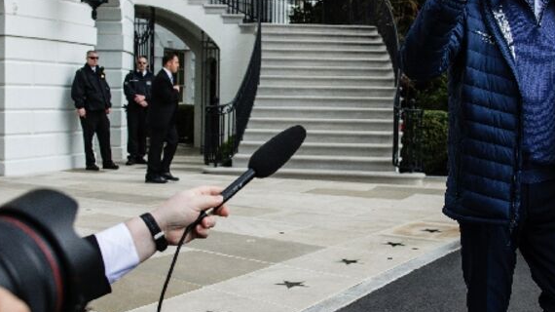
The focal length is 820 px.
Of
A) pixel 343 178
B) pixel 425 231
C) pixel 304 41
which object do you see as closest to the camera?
pixel 425 231

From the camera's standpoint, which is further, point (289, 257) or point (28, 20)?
point (28, 20)

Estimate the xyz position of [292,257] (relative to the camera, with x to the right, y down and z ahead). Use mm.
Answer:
(130, 860, 6971)

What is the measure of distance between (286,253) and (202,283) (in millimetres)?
1390

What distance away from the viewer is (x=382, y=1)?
691 inches

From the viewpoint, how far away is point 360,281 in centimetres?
615

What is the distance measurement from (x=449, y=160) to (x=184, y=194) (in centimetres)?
144

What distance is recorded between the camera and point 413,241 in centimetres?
799

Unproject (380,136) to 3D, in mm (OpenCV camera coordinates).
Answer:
(1884, -348, 14981)

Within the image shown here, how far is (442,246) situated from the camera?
25.3 feet

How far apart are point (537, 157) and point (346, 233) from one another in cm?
539

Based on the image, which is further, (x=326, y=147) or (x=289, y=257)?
(x=326, y=147)

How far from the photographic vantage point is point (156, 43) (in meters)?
24.2

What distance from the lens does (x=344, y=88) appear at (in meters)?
16.6

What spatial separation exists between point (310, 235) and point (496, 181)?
206 inches

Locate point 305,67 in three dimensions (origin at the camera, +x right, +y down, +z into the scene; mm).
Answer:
(600, -1890, 17560)

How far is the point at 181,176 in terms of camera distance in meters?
13.6

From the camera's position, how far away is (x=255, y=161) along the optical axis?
2.06 metres

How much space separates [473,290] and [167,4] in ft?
53.7

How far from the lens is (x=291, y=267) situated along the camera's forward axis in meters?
6.57

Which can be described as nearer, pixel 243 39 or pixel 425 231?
pixel 425 231

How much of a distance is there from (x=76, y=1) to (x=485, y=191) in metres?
12.0

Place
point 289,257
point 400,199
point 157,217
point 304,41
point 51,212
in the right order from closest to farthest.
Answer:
1. point 51,212
2. point 157,217
3. point 289,257
4. point 400,199
5. point 304,41
